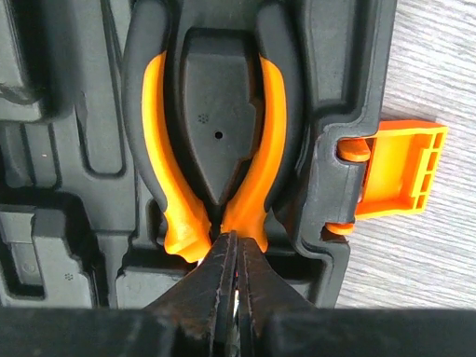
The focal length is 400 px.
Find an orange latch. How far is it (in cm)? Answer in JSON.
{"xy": [401, 151], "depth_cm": 15.9}
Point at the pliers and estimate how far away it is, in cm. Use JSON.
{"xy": [187, 239], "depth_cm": 14.2}
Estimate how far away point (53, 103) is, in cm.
14.8
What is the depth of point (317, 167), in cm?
13.2
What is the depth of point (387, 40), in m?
0.115
